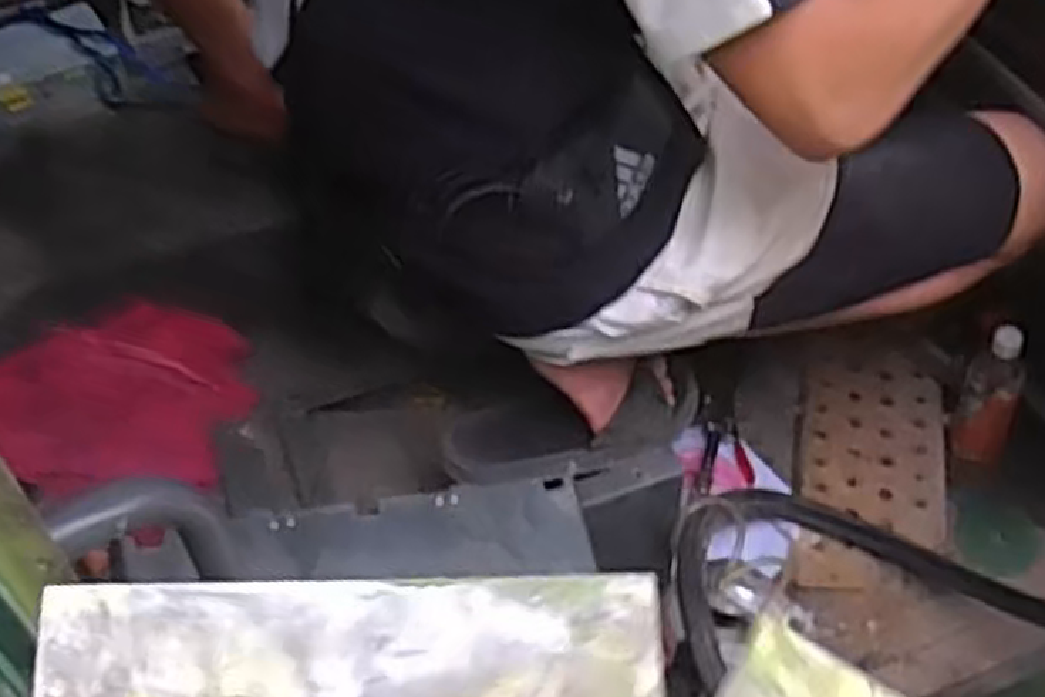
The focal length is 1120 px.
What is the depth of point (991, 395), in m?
1.263
